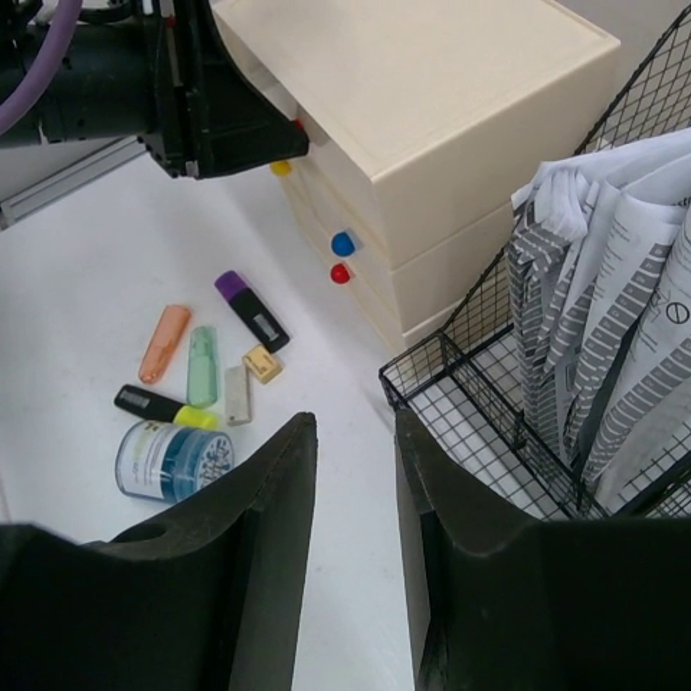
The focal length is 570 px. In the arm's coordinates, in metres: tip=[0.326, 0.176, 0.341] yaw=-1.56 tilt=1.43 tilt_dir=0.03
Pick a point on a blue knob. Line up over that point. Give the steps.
Blue knob: pixel (341, 245)
Going straight down, the gripper lands at: (419, 602)
Error right in the picture ≈ -0.040 m
Error up in the picture ≈ 0.232 m
Picture right, in the arm's axes = (cos(yaw), sin(yaw)) = (cos(-1.56), sin(-1.56)) = (0.011, -1.000)
Picture up, in the arm's axes = (-sin(yaw), cos(yaw)) = (1.000, 0.011)
Move = error right × picture right + error up × picture up = -0.040 × (0.011, -1.000) + 0.232 × (1.000, 0.011) = (0.232, 0.043) m
Goal = tip + move = (0.326, 0.176) + (0.232, 0.043) = (0.558, 0.219) m
Distance to move = √(0.232² + 0.043²) = 0.236 m
Lined up before the move (within 0.02 m)? 0.236 ≥ 0.02, so no
